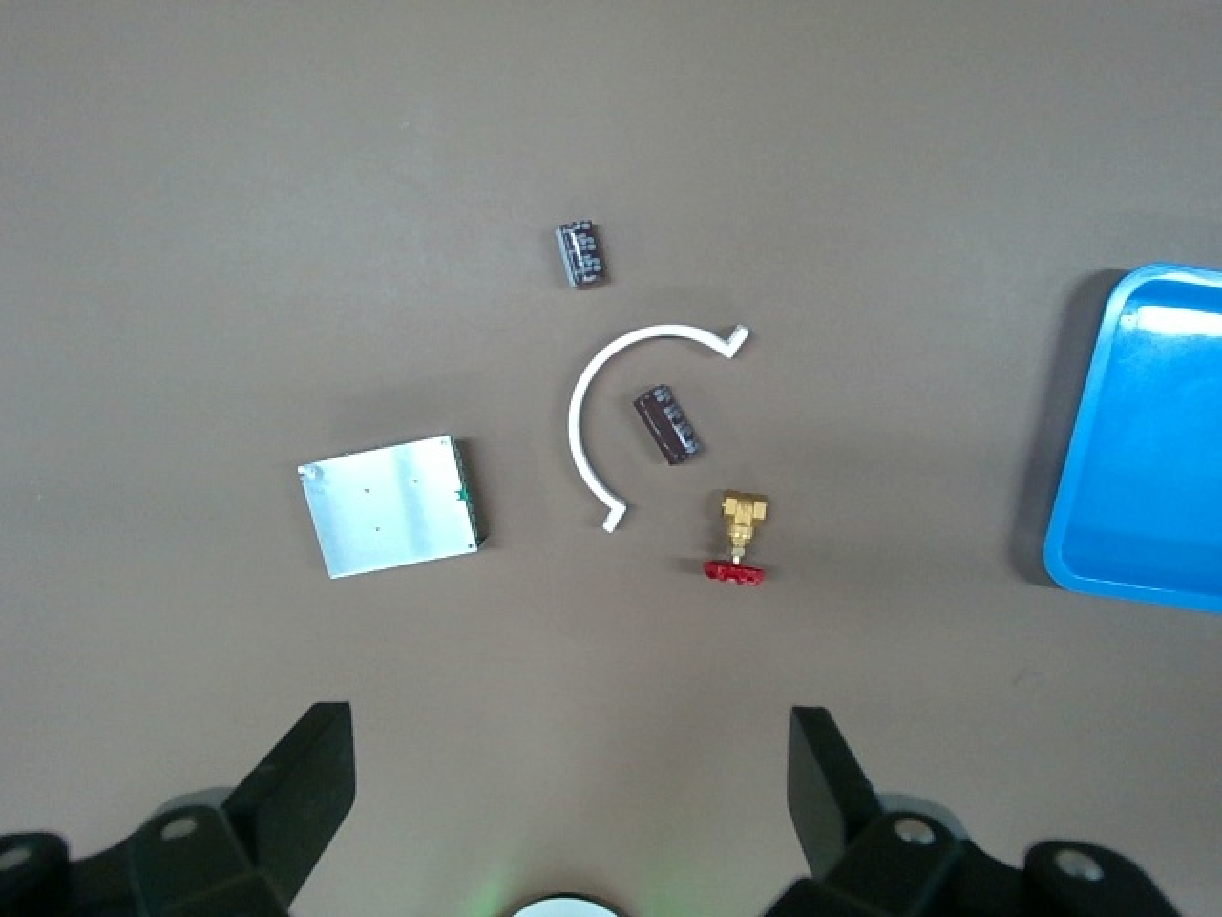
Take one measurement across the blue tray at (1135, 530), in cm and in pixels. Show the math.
Actual size ≈ 26.1 cm
Edges: (1133, 272), (1133, 598)
Size in the image = 598 − 272 = 326 px
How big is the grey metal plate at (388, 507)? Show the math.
Actual size ≈ 13.0 cm
Edges: (315, 523), (466, 492)
Size in the image = √((466 − 315)² + (523 − 492)²) = 154 px
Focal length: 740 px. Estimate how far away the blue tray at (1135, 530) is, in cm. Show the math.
Distance from the camera = focal length × actual size / size in the image = 740 × 26.1 / 326 = 59.2 cm
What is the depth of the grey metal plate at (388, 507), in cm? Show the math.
Distance from the camera = focal length × actual size / size in the image = 740 × 13.0 / 154 = 62.5 cm
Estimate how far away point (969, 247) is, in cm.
58.7
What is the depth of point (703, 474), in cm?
62.8
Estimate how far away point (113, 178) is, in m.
0.60
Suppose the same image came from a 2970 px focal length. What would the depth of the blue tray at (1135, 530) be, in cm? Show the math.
Distance from the camera = focal length × actual size / size in the image = 2970 × 26.1 / 326 = 237.8 cm
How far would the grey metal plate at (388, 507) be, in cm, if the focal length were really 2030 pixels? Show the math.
Distance from the camera = focal length × actual size / size in the image = 2030 × 13.0 / 154 = 171.4 cm
